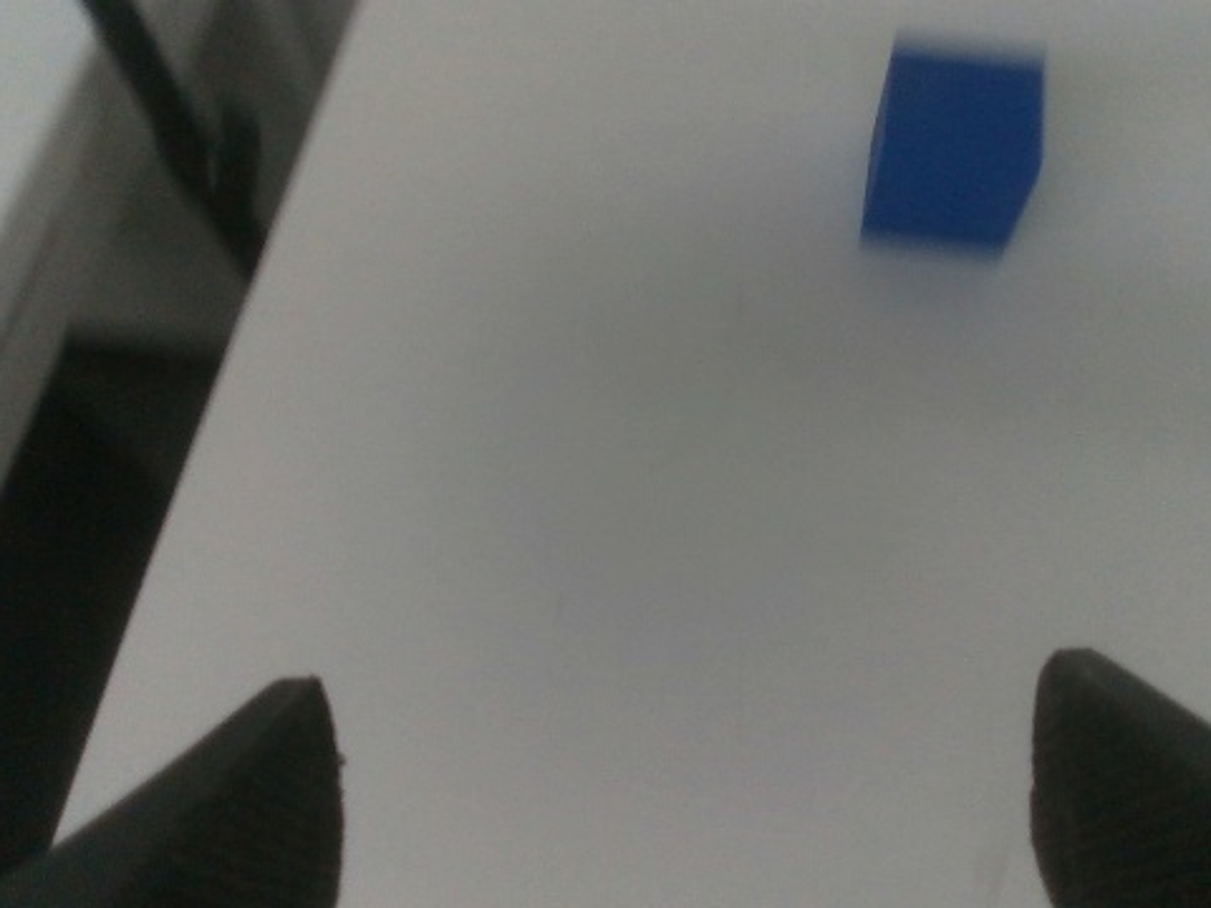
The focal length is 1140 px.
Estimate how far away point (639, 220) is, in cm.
40.1
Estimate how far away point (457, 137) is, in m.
0.418
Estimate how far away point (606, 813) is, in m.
0.315
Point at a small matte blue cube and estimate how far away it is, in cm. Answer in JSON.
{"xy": [954, 162], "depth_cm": 34.4}
